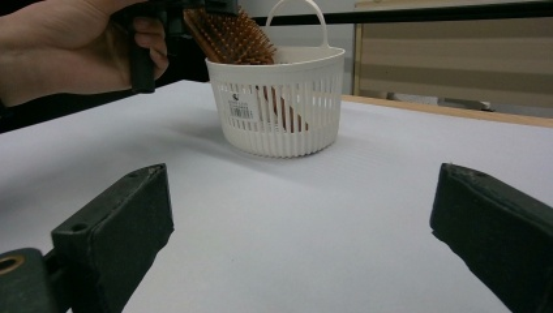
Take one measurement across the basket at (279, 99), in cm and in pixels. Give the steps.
Actual size: about 15.8 cm
Opposite edges: (222, 128), (344, 56)
Apparent size = sqrt((344 - 222)^2 + (128 - 56)^2) = 142 px
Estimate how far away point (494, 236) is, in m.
0.069
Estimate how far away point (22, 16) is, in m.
0.246
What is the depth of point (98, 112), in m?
0.505
